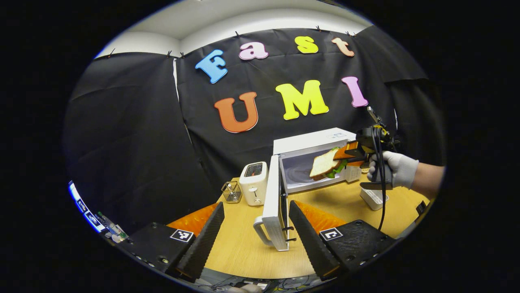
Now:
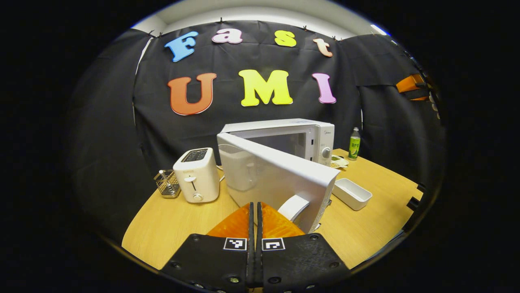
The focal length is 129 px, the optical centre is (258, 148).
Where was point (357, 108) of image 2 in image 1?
[390, 106]
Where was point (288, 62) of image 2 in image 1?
[317, 69]
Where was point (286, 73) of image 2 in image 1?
[317, 82]
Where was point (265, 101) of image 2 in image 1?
[304, 113]
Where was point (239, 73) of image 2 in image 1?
[276, 88]
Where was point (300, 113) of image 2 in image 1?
[337, 120]
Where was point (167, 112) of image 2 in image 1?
[220, 131]
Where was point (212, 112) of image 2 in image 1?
[259, 127]
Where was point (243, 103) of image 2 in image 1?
[285, 117]
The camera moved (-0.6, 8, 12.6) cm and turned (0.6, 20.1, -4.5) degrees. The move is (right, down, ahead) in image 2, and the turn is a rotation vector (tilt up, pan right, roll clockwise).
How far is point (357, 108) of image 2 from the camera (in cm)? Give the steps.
Match in image 1: (390, 106)
Lens distortion: too large to triangulate
Estimated depth ≈ 76.9 cm
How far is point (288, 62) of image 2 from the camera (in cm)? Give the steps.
Match in image 1: (317, 69)
Lens distortion: too large to triangulate
Estimated depth ≈ 72.4 cm
